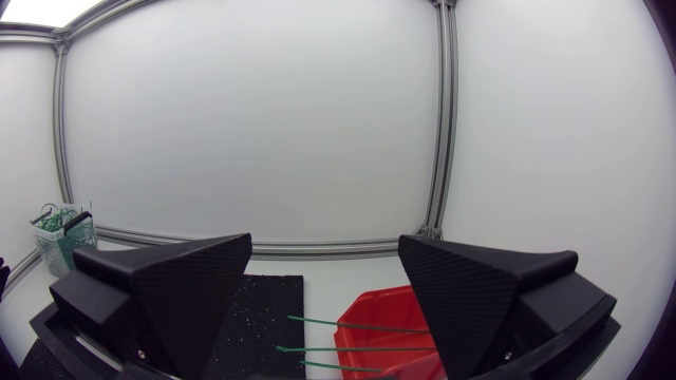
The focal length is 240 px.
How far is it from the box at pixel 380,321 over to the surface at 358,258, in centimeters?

28.4

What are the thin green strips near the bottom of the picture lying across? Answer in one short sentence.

They are lying across a red bin.

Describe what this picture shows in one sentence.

A black two-fingered gripper is open inside a white-walled enclosure with metal framing, above a red bin with thin green strips, a dark speckled mat, and a clear container of green items off to the left.

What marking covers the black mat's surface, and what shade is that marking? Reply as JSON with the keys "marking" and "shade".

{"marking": "speckles", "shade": "light"}

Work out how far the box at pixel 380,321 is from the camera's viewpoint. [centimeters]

34.7

